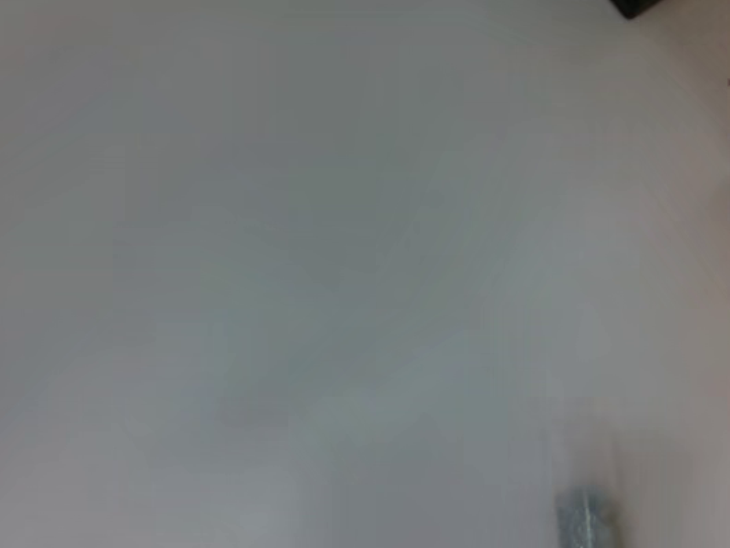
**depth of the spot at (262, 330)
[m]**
0.204 metres.

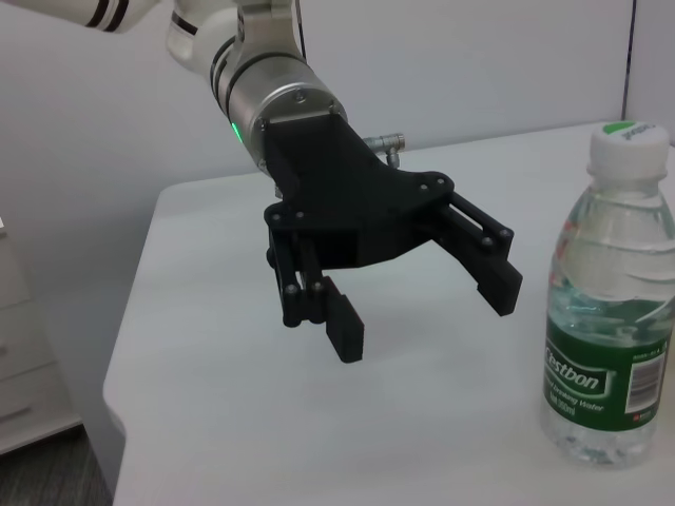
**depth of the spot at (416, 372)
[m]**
0.429 metres.

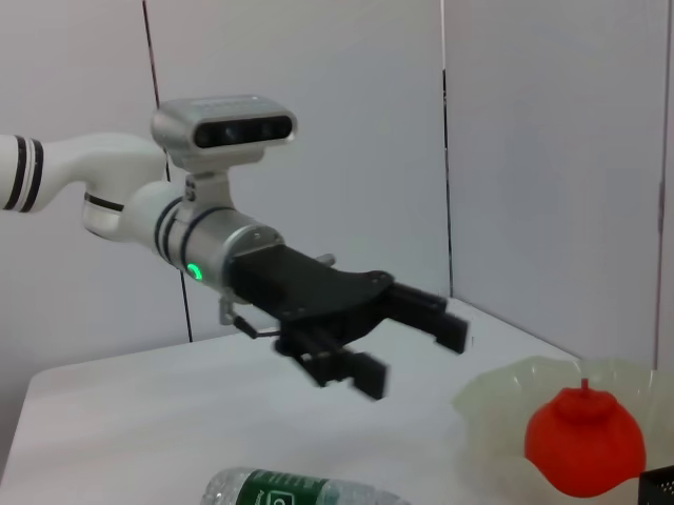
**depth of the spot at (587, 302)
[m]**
0.709 metres.

